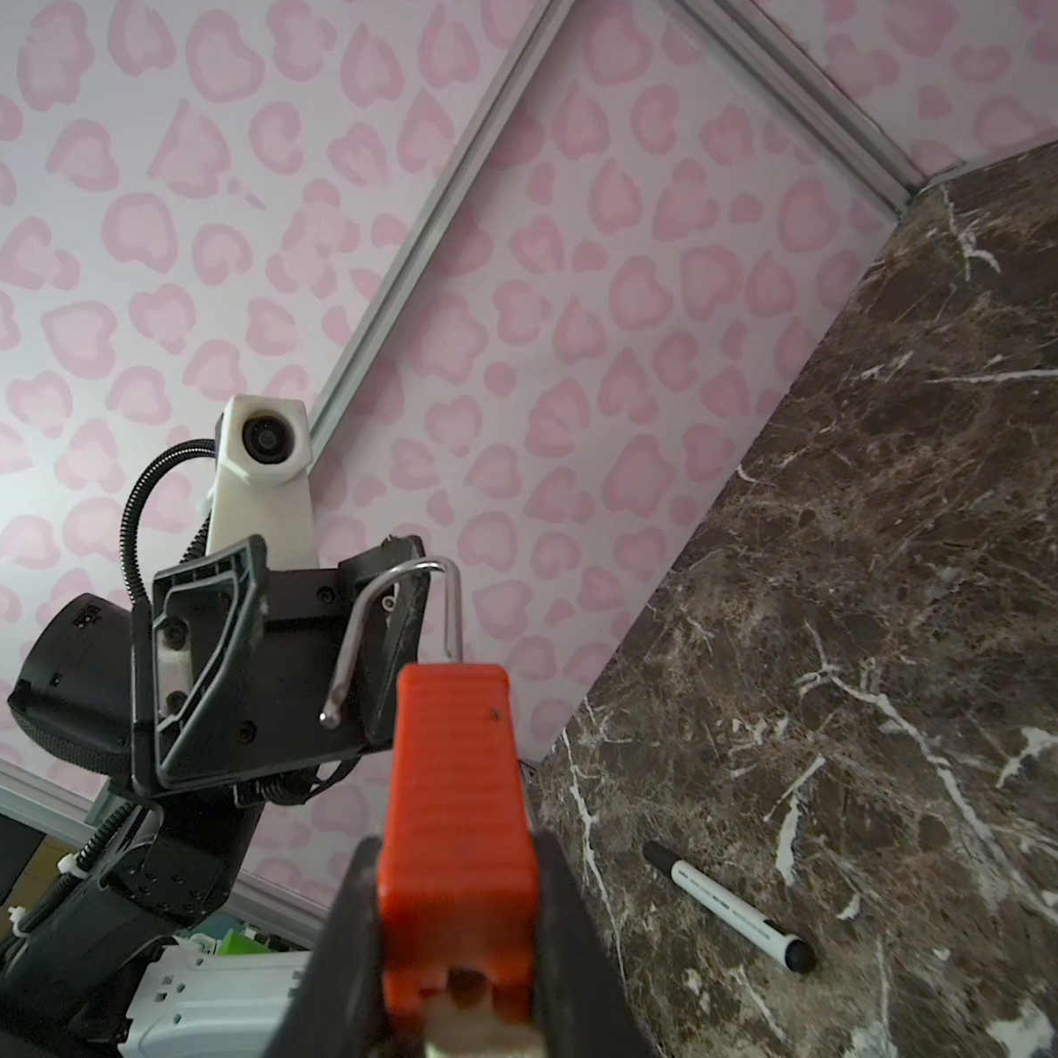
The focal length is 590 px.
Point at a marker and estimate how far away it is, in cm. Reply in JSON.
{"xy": [786, 949], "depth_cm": 32.4}
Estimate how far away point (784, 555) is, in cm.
49.5
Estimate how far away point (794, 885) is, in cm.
35.3
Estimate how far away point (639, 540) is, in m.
0.701
